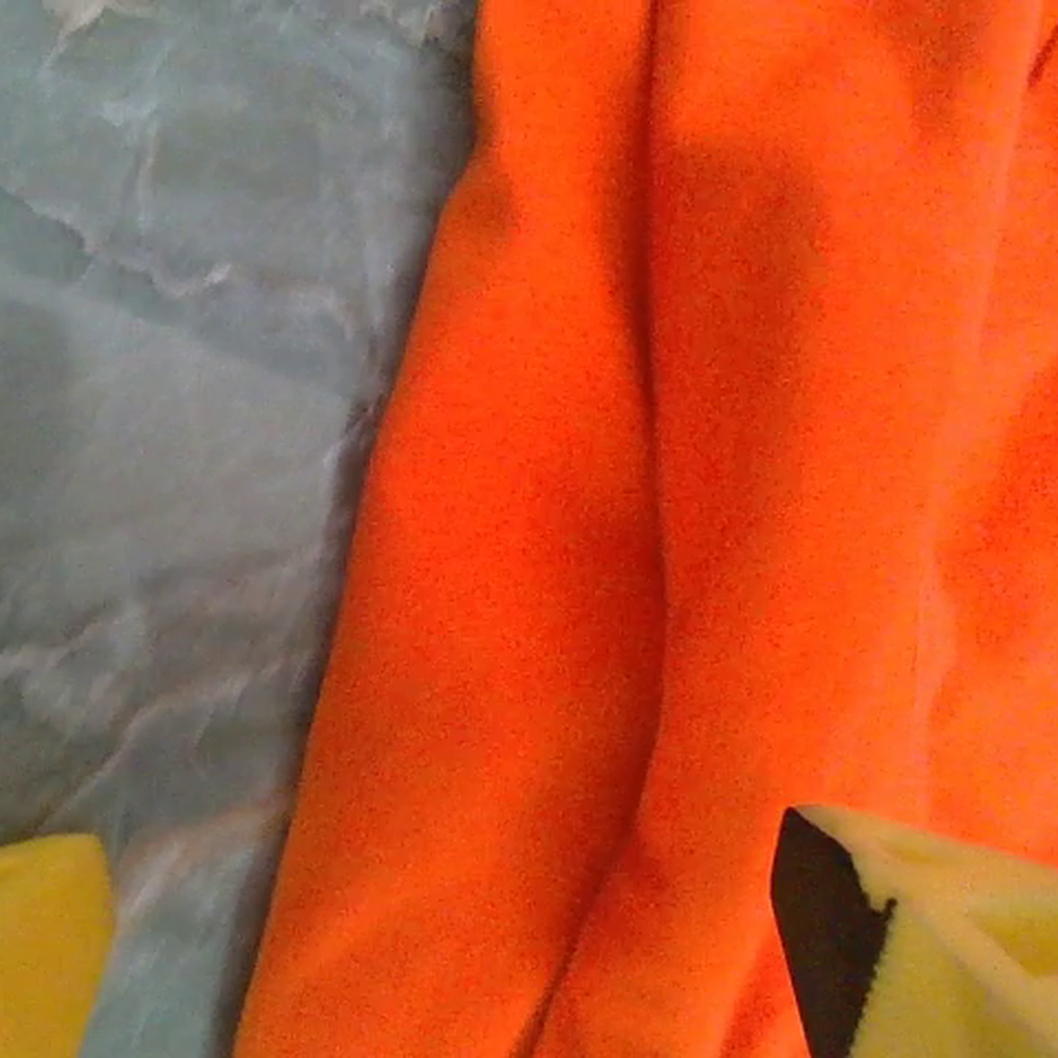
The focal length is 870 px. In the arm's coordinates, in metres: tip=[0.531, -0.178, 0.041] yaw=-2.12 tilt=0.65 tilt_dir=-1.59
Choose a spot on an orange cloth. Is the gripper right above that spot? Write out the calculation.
Orange cloth: pixel (754, 490)
Spot straight below the gripper: (378, 805)
Offset right in the image ≈ 0.044 m
Offset up in the image ≈ 0.037 m
Image right, in the arm's axes = (cos(yaw), sin(yaw)) = (cos(-2.12), sin(-2.12)) = (-0.522, -0.853)
Image up, in the arm's axes = (-sin(yaw), cos(yaw)) = (0.853, -0.522)
Move = offset right × image right + offset up × image up = 0.044 × (-0.522, -0.853) + 0.037 × (0.853, -0.522) = (0.009, -0.057) m
New position = tip + move = (0.531, -0.178) + (0.009, -0.057) = (0.540, -0.235) m
Distance to move = √(0.009² + (-0.057)²) = 0.058 m
Lined up (within 0.02 m)? 0.058 ≥ 0.02, so no
